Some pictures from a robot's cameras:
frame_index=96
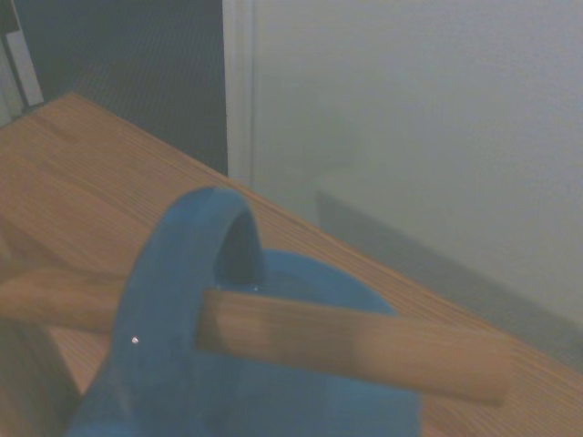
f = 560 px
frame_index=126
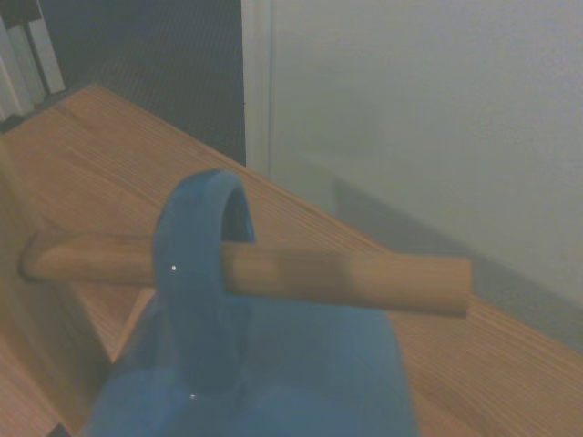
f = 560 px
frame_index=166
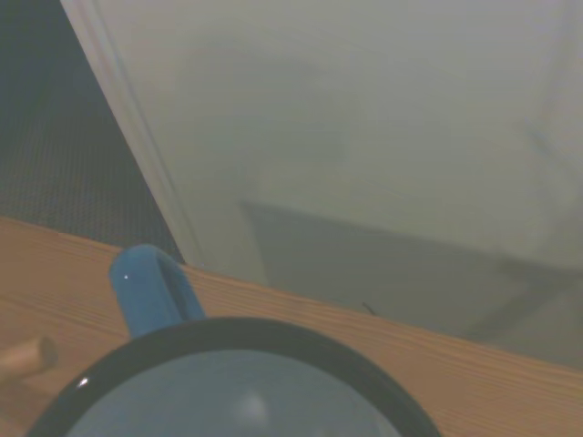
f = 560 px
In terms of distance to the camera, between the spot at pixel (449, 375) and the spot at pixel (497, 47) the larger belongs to the spot at pixel (497, 47).
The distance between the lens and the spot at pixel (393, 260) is 872 mm.
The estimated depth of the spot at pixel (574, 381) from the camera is 359 mm.
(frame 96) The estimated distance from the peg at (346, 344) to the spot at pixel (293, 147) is 784 mm.
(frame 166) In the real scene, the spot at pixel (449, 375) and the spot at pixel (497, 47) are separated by 337 mm, point to point.
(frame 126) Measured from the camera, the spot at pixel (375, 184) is 825 mm away.
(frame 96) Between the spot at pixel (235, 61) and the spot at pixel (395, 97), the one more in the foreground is the spot at pixel (395, 97).
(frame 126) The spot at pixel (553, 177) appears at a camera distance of 633 mm.
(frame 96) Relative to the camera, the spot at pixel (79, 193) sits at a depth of 422 mm.
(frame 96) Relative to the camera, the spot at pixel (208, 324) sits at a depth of 82 mm.
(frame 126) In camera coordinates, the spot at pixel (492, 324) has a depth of 362 mm.
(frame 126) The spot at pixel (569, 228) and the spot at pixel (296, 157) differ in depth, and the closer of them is the spot at pixel (569, 228).
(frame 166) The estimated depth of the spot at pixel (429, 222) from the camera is 770 mm.
